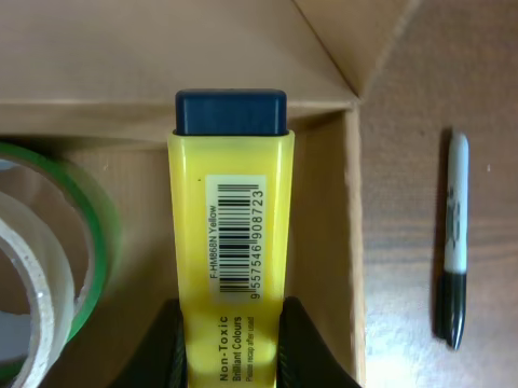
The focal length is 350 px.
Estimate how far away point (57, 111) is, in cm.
10.4
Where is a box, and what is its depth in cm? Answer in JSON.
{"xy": [56, 74], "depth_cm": 10.3}
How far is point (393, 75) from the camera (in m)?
0.221
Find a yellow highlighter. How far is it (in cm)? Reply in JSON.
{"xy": [231, 141], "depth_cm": 6.7}
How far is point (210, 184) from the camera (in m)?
0.069
